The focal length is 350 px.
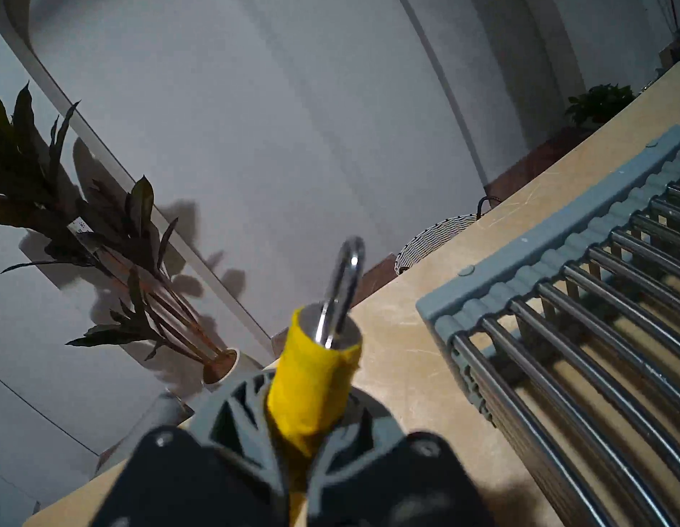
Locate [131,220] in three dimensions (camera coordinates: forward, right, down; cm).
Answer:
(118.9, -76.4, -16.3)

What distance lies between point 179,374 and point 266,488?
167.9cm

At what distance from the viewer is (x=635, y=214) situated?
17.6 cm

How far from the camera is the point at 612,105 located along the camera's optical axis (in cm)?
144.6

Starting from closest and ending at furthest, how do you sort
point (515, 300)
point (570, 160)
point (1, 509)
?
1. point (515, 300)
2. point (570, 160)
3. point (1, 509)

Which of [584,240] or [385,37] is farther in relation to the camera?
[385,37]

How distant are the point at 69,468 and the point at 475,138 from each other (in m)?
2.767

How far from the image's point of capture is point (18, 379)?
1.435m

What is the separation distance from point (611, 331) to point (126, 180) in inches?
60.55

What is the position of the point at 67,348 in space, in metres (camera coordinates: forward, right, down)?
(1.467, -1.326, 0.414)

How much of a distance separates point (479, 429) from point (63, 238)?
4.226ft

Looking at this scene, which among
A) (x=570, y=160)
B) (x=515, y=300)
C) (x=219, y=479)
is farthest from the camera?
(x=570, y=160)

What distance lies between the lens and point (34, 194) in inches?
36.41

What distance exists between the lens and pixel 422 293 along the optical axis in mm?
348

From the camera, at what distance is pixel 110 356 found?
154.8 centimetres

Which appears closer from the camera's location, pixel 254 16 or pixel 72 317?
pixel 254 16

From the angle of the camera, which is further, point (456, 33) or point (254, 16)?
point (456, 33)

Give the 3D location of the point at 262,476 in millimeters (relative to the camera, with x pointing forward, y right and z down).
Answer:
(67, -15, 44)

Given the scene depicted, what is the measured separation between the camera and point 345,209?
1697 millimetres

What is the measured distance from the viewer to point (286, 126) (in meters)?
1.481

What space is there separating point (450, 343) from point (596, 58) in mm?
2198

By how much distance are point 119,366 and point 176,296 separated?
63.3cm

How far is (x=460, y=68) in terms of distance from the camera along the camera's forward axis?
163.1 cm
